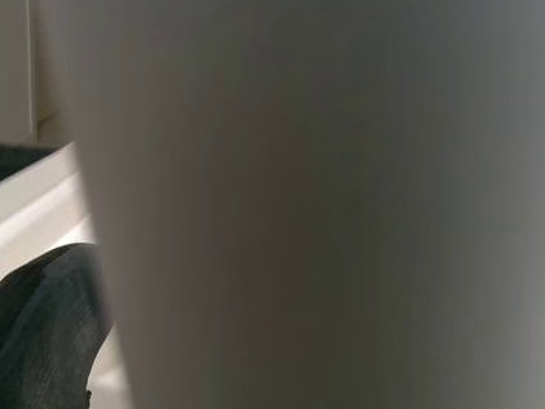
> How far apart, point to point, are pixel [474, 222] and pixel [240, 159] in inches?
0.9 in.
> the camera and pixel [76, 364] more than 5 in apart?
No.
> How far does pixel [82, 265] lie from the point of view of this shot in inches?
2.7 in.
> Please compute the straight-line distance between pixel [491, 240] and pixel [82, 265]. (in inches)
2.0 in.
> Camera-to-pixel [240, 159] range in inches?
1.7 in.
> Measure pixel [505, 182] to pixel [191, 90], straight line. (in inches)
1.1 in.
